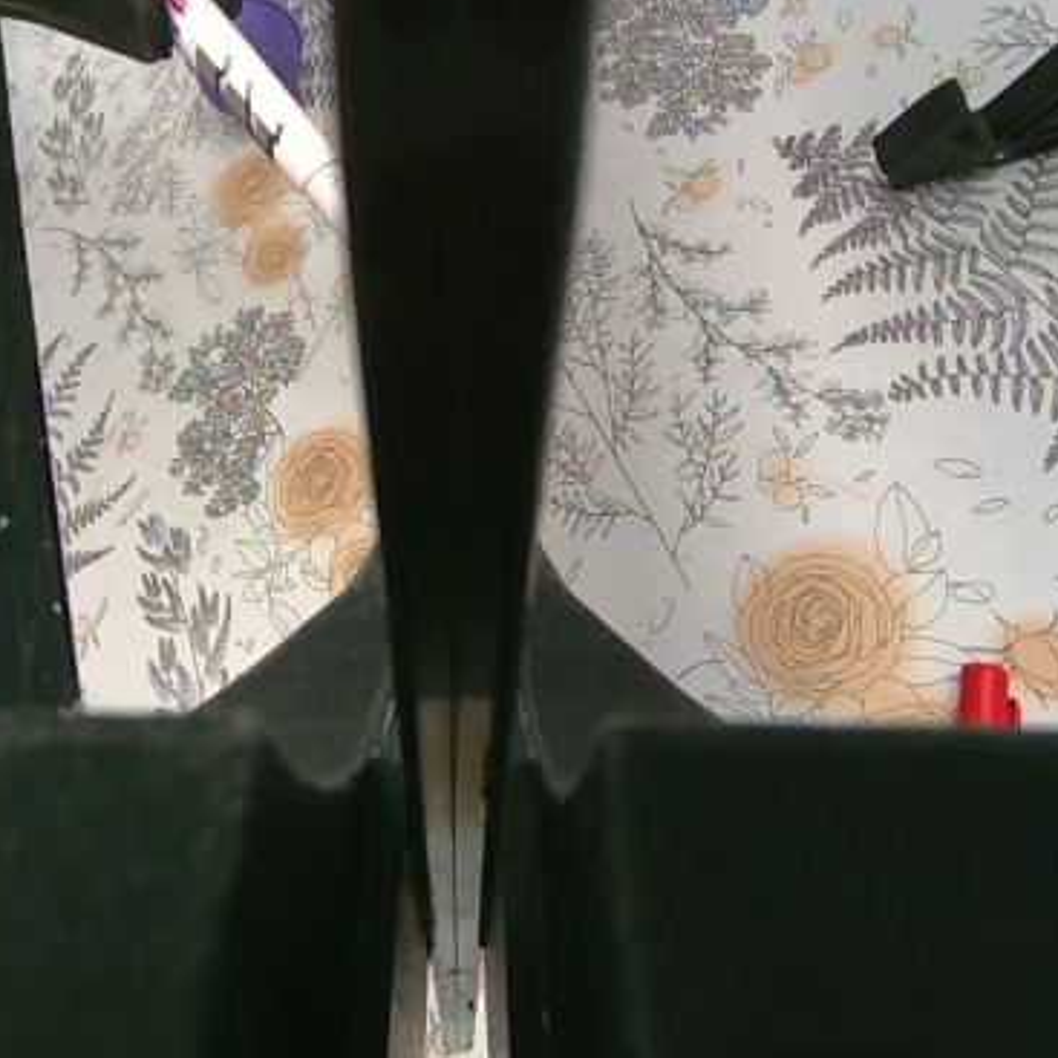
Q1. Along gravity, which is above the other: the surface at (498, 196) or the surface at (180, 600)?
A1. surface at (498, 196)

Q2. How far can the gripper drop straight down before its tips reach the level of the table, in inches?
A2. 7.2

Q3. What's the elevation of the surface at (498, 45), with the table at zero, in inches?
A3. 11.1

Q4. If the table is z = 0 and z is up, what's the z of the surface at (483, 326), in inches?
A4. 10.7

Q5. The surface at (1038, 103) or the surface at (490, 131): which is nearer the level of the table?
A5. surface at (1038, 103)

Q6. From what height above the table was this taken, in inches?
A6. 12.2

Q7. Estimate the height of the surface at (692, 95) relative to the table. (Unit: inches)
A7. 0.0

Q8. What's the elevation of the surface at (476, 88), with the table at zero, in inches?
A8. 11.0

